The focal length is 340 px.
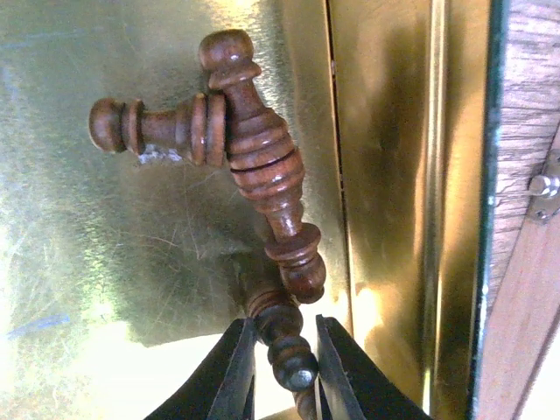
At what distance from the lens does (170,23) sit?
77mm

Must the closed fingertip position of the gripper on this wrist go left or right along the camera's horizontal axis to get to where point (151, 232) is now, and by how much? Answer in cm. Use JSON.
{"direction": "left", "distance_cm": 3.5}

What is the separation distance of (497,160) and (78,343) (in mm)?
105

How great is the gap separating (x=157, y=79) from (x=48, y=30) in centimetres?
2.3

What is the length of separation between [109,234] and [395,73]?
7.6cm

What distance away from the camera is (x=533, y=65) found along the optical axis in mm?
109

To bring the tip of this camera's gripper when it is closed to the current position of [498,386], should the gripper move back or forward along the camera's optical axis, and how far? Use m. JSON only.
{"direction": "forward", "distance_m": 0.038}

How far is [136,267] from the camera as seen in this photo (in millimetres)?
92

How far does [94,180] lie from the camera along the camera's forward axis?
82 millimetres

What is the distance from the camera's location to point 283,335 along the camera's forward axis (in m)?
0.090

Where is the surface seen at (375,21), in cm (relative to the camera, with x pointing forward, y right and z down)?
(6.5, 1.8, -3.7)

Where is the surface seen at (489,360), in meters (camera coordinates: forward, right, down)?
(0.138, 0.084, 0.060)

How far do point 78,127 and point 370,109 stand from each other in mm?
66

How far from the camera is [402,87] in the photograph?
0.199 ft

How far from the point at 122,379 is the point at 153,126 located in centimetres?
7.5

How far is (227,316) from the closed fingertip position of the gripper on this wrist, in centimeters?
2.0

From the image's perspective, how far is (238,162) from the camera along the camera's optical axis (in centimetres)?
7.5

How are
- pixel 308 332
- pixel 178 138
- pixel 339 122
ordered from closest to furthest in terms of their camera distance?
pixel 178 138
pixel 339 122
pixel 308 332

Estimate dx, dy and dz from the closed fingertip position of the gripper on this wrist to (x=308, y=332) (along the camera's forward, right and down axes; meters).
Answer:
(0.018, 0.008, 0.005)

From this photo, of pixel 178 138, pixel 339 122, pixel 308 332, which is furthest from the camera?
pixel 308 332

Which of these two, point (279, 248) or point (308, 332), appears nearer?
point (279, 248)

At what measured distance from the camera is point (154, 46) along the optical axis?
0.078m

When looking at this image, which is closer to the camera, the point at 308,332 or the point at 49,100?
the point at 49,100

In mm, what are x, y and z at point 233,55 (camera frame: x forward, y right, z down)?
(68, -10, -32)

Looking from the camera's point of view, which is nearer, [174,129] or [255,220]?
[174,129]

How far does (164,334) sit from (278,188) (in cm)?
5.8

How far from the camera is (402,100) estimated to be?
61mm
